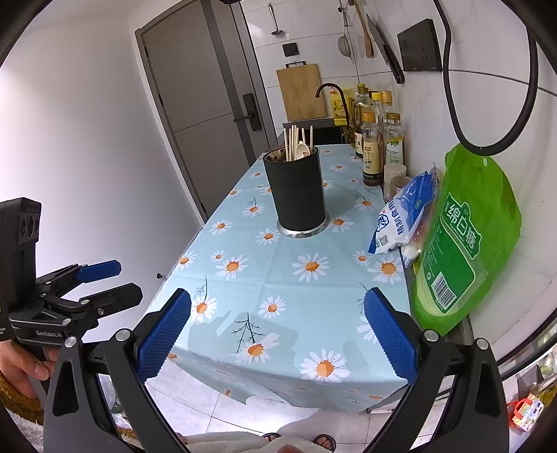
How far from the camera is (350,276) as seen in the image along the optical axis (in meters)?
0.34

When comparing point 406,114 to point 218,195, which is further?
point 218,195

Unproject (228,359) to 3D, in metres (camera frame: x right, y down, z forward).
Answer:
(-0.071, 0.189, 0.258)

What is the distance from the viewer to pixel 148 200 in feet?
4.85

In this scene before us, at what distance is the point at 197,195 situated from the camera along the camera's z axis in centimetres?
191.9

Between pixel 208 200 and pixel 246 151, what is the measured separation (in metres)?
0.65

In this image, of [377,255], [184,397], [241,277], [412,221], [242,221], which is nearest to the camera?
[412,221]

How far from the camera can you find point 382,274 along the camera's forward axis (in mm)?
320

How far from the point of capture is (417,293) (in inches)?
9.83

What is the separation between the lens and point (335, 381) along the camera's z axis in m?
0.21

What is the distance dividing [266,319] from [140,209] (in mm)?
1536

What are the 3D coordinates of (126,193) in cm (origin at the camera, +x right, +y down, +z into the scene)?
(-110.6, -24.8, 127.1)

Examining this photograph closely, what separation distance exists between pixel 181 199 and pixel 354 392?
1967 mm

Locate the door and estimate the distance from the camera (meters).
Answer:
(194, 114), 1.419 meters

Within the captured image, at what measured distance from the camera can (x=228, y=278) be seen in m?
0.39

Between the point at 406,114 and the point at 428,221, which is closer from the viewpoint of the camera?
the point at 428,221

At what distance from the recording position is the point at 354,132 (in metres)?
0.76

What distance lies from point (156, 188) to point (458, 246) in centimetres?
185.9
